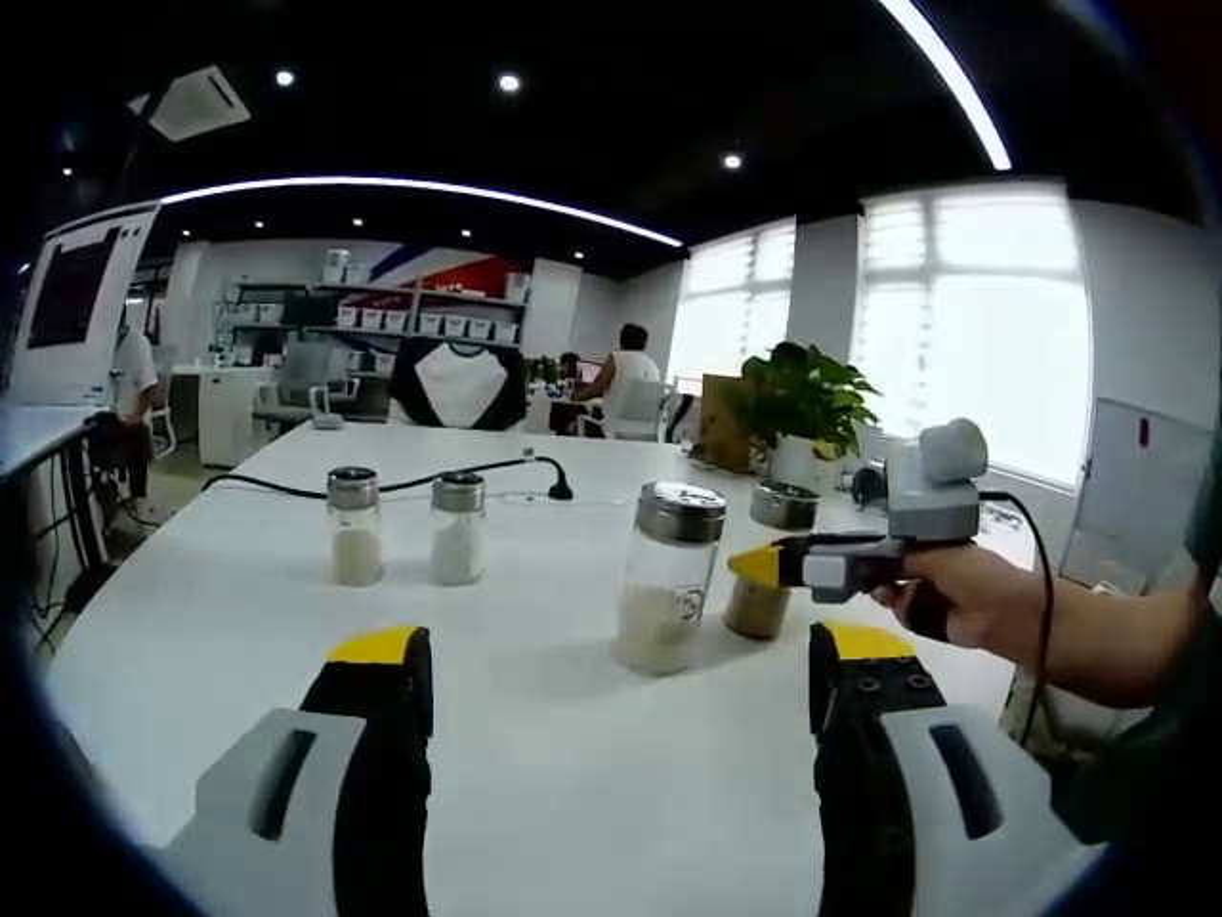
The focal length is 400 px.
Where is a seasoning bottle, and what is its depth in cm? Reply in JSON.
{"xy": [680, 516], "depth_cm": 21.8}
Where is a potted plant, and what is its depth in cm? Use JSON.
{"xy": [799, 405], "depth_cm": 90.5}
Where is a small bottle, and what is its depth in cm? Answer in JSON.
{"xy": [455, 564], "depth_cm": 29.7}
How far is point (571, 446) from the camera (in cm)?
103.7
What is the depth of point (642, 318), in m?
5.025
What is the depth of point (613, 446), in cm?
114.1
